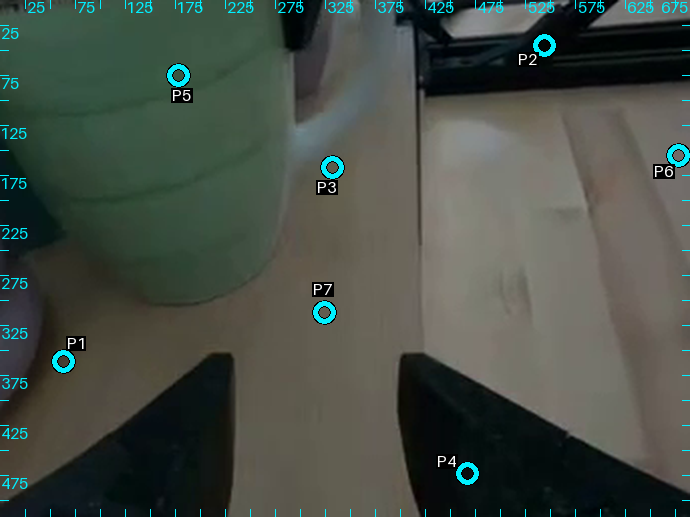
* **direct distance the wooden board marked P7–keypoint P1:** 3.1 inches
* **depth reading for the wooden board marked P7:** 7.6 inches
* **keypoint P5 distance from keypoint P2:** 19.3 inches
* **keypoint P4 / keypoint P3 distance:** 7.1 inches
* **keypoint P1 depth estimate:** 7.2 inches
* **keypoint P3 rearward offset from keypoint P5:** 4.4 inches
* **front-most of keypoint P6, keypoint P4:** Keypoint P4
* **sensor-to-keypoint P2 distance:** 22.3 inches
